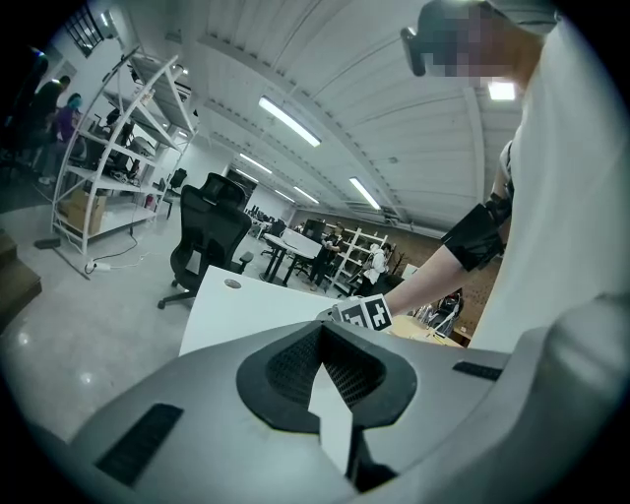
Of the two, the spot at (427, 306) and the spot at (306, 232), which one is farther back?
The spot at (306, 232)

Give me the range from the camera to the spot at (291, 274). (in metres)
3.68 m

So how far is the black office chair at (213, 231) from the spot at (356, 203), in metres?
4.58 m

